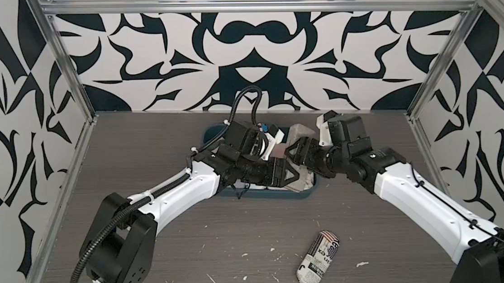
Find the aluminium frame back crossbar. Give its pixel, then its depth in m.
(46, 4), 0.929 m
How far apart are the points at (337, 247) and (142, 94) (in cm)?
81.2
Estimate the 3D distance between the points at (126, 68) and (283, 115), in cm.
56.8
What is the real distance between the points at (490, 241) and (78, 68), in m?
1.157
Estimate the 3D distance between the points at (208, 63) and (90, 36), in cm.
36.2
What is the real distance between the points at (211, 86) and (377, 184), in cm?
73.8
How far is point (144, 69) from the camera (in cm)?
113.8
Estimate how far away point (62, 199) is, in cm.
106.3
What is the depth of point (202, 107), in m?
1.271
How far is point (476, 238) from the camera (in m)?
0.462
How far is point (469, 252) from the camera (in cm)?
44.1
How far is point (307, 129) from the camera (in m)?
0.863
